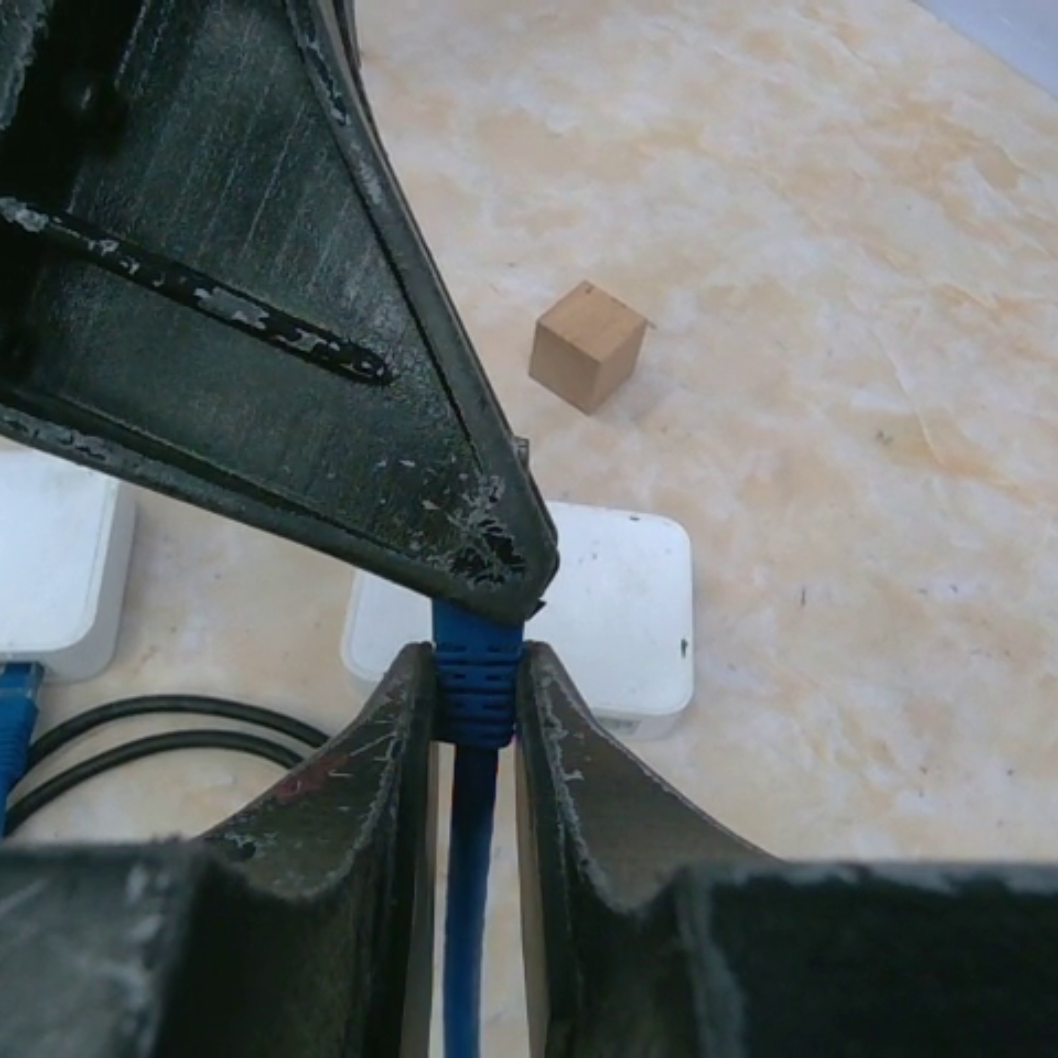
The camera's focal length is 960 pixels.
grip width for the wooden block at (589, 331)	1.6 inches
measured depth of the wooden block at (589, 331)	13.4 inches
